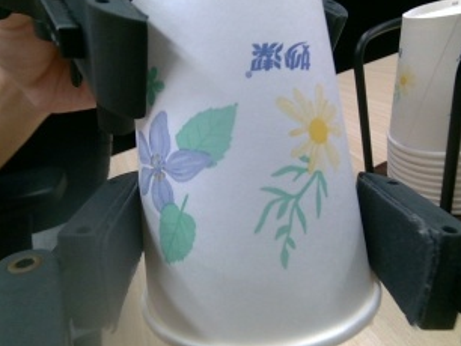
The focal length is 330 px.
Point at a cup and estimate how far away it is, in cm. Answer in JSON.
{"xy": [249, 179], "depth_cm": 6.0}
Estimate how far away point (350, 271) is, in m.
0.066
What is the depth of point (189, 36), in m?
0.062
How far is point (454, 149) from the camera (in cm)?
17.9
